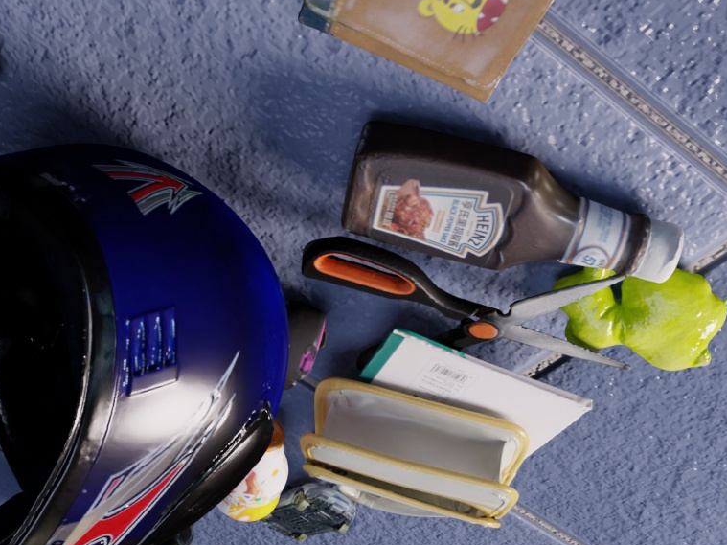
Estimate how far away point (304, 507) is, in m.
0.802
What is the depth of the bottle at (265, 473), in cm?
76.2
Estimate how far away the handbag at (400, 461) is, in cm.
69.3
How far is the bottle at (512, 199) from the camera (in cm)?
52.3
